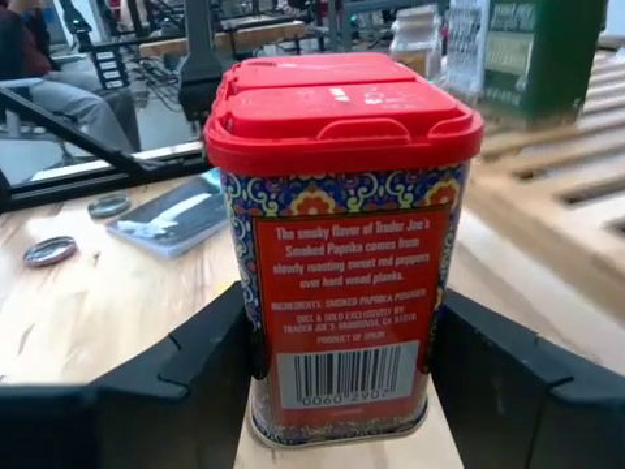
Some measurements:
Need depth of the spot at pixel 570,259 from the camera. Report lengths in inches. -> 6.0 in
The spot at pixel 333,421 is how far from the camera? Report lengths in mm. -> 97 mm
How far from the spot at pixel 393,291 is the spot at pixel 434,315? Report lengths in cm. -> 1.2 cm
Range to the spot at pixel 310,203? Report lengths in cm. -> 7.0 cm
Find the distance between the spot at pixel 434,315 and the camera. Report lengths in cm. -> 8.6 cm
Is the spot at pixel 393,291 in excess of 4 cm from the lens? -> Yes
